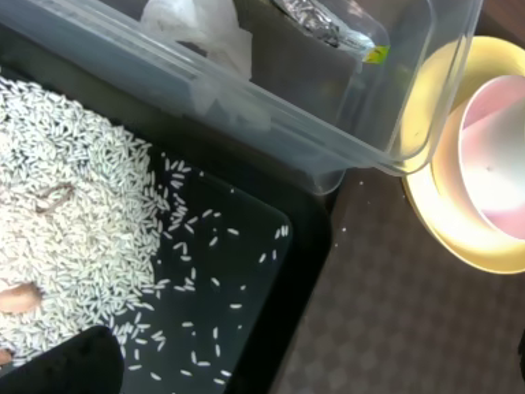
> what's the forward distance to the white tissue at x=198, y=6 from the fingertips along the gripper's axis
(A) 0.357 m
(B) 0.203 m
(B) 0.203 m
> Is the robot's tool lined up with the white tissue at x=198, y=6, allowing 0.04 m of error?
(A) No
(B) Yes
(A) No
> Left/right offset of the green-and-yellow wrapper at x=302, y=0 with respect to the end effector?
Left by 0.009 m.
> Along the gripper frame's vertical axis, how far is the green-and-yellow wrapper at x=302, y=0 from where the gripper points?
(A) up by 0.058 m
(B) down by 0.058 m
(A) up by 0.058 m
